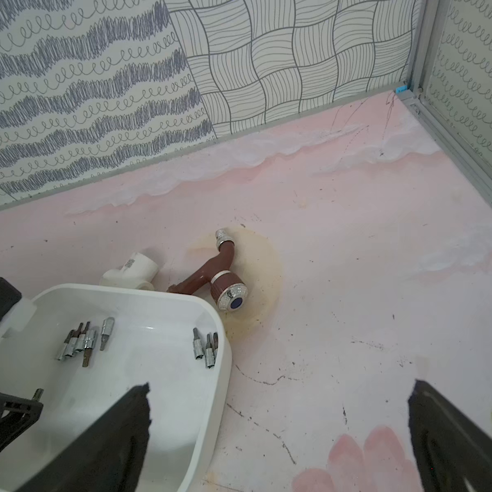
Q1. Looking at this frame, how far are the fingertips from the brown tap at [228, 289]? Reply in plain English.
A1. The Euclidean distance from the gripper fingertips to the brown tap at [228, 289] is 214 millimeters.

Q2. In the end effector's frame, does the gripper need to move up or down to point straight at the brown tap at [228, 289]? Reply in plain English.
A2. To aim directly at the brown tap at [228, 289], the end effector must shift, in its own frame, down.

